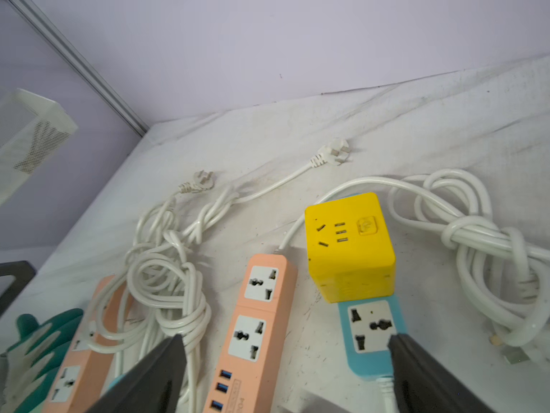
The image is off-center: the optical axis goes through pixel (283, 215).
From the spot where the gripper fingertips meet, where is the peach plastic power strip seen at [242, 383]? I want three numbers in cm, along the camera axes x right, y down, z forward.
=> (-3.6, 9.0, 11.7)
